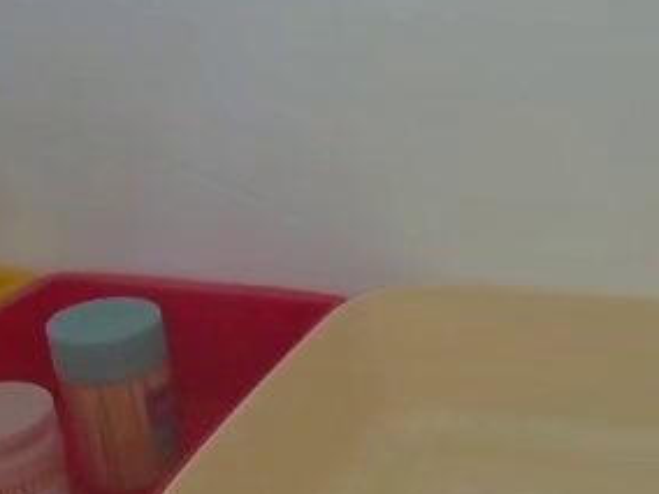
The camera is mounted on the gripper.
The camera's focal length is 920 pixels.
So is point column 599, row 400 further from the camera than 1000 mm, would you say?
no

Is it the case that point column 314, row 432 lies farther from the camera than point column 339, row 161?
no

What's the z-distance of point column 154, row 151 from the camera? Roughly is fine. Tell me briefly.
Roughly 526 mm from the viewpoint.

